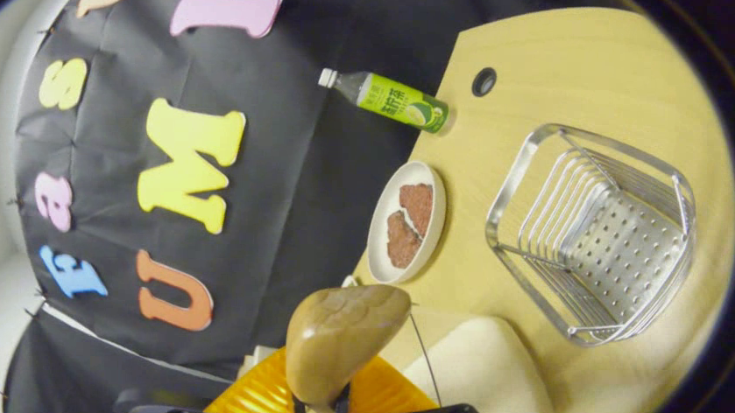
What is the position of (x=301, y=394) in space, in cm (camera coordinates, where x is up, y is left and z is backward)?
(-7.1, 1.9, -7.4)

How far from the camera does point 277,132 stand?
59.6cm

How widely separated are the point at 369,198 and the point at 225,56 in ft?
1.69

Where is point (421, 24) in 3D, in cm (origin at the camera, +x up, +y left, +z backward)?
(50.1, -15.8, -54.4)

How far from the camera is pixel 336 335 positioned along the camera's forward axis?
0.229 ft

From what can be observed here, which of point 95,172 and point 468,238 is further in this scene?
point 95,172

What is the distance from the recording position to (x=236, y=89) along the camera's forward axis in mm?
542

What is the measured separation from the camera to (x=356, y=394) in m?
0.08

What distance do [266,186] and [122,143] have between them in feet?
1.47

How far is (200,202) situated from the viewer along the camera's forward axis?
0.63 meters

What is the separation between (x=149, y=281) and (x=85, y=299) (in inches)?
16.33

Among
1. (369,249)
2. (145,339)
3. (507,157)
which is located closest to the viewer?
(507,157)

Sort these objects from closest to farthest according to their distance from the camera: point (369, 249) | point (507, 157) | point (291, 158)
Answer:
point (507, 157), point (369, 249), point (291, 158)

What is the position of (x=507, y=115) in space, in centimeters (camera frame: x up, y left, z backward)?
(12.8, -17.6, -30.2)

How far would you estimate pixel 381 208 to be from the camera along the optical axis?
1.728 feet

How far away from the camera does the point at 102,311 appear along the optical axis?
2.126 ft

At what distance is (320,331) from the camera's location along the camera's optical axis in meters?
0.07

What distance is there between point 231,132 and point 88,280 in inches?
32.96

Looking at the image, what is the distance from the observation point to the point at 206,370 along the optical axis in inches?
31.50

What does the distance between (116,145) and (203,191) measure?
0.32 meters

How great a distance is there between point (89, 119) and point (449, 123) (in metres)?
0.91

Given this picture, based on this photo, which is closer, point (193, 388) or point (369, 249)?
point (369, 249)

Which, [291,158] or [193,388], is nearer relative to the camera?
[291,158]
